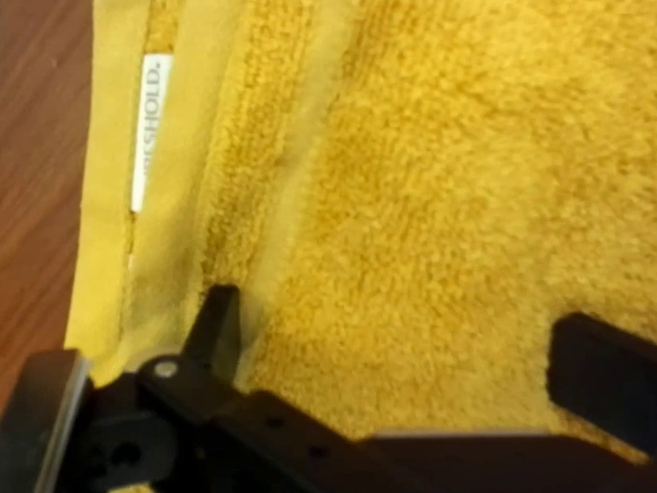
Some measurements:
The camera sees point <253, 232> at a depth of 0.159 m.
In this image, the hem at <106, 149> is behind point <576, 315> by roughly 0.023 m.
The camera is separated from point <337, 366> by 0.157 m.
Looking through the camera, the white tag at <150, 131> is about 0.163 m away.
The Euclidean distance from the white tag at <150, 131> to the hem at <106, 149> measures 0.016 m.
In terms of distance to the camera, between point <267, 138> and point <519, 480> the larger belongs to point <267, 138>.
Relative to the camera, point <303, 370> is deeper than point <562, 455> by 0.065 m.
